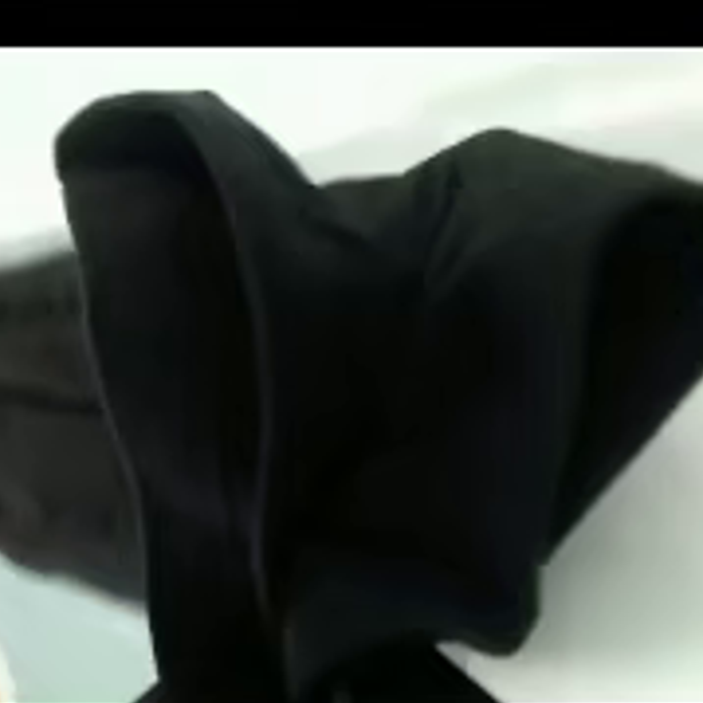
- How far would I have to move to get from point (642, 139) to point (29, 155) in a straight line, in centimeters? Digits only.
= 28.6
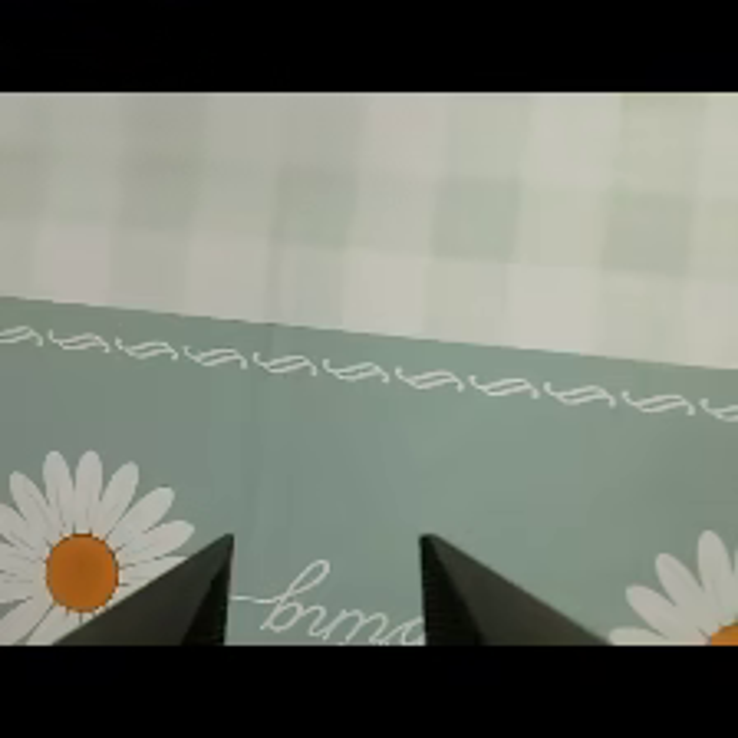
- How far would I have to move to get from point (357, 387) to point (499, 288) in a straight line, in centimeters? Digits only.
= 8.2
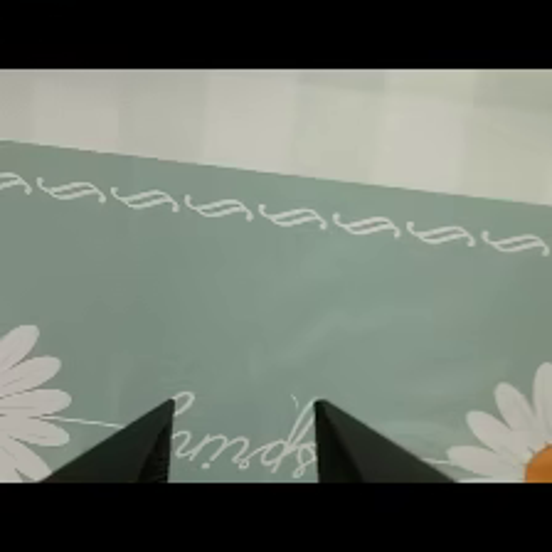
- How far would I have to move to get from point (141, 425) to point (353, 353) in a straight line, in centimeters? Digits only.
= 15.0
